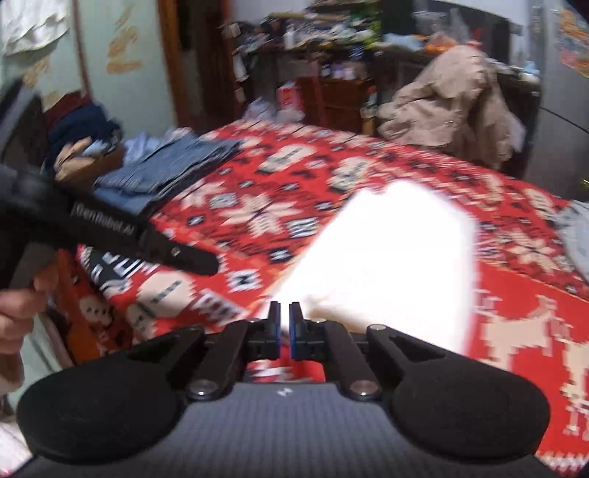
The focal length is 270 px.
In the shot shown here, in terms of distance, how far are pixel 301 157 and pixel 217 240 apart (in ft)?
0.82

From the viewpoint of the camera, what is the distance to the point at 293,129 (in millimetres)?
607

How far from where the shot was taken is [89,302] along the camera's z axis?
0.47 m

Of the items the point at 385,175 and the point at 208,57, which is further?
the point at 208,57

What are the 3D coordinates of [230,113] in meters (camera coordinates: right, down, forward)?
(-0.459, -1.122, 2.178)

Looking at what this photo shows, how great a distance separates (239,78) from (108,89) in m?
1.03

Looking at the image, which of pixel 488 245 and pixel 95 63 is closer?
pixel 488 245

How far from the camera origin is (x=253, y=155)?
1.624 feet

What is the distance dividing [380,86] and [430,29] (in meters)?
0.51

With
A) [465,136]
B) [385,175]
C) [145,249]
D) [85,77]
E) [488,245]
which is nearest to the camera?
[145,249]

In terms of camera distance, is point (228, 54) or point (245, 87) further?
point (245, 87)

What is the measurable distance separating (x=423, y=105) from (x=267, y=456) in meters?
1.15

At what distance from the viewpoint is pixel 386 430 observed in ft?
0.14

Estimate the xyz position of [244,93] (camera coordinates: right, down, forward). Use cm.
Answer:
(-32.8, -124.4, 203.6)

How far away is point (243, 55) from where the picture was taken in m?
1.79

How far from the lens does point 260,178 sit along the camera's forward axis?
0.42 m

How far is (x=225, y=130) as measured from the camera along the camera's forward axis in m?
0.64

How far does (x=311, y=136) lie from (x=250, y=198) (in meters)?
0.28

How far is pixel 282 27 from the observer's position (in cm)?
167.8

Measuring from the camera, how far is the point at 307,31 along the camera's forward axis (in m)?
1.57

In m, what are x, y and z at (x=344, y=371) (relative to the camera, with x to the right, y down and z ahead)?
(0.015, 0.032, 0.061)

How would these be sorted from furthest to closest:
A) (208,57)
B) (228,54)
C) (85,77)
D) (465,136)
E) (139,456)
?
(208,57), (228,54), (85,77), (465,136), (139,456)

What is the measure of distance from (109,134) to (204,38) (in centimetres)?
187.7
